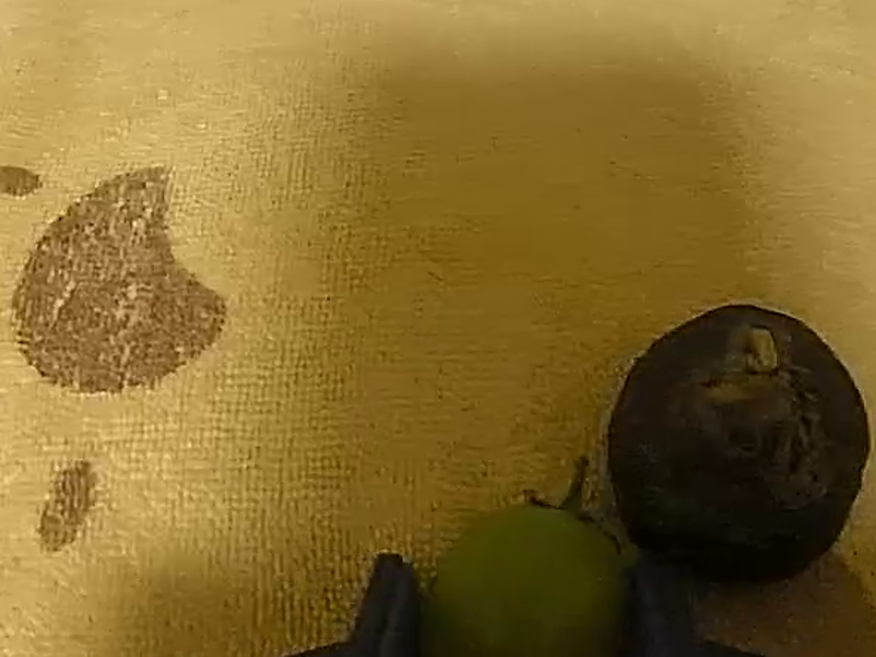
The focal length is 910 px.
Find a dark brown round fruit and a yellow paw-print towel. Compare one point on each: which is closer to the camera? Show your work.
Dark brown round fruit: pixel (737, 443), depth: about 12.2 cm
Yellow paw-print towel: pixel (383, 37), depth: about 17.8 cm
Depths: 12.2 < 17.8
Closer to the camera: dark brown round fruit
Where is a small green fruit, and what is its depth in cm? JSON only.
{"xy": [524, 623], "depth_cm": 11.0}
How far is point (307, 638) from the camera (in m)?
0.120
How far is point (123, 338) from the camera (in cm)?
13.9
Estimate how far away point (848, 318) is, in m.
0.153
